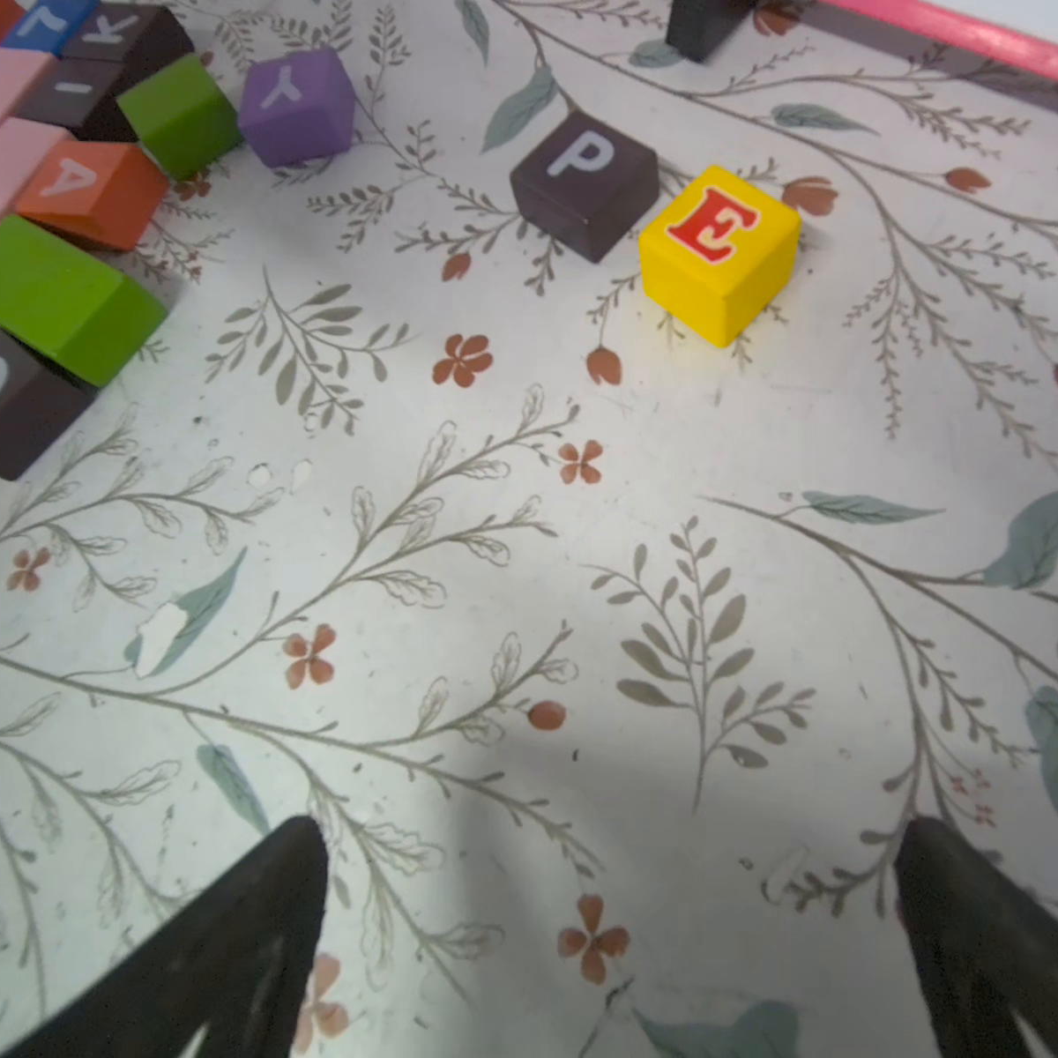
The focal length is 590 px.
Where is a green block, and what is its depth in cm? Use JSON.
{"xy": [36, 284], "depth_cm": 17.3}
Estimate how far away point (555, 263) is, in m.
0.171
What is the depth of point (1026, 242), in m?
0.153
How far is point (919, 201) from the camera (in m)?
0.162
